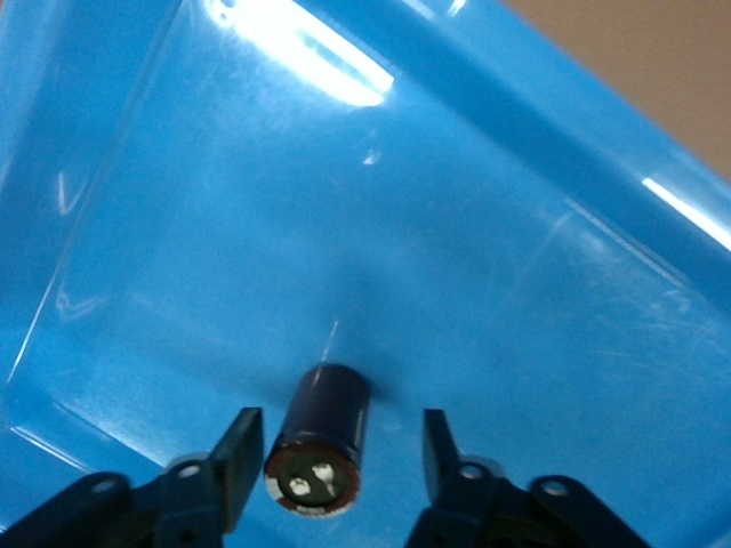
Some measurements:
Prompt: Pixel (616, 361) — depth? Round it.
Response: approximately 6 inches

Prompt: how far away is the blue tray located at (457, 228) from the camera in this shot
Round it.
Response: approximately 6 inches

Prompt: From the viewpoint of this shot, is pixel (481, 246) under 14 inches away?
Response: yes

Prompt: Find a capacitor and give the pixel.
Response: (326, 441)

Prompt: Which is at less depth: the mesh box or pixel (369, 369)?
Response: This photo doesn't show any mesh box.

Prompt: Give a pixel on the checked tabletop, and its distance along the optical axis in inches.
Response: This photo doesn't show any checked tabletop.

